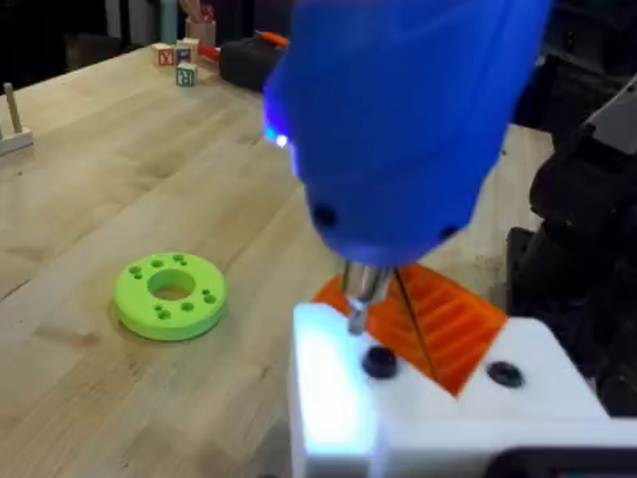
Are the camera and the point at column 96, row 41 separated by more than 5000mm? No.
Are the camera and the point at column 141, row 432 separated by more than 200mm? Yes.
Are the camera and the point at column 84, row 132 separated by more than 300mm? Yes.
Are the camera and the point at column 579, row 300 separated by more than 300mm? Yes.
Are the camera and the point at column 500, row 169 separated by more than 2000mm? No.
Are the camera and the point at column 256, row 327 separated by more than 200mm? Yes.
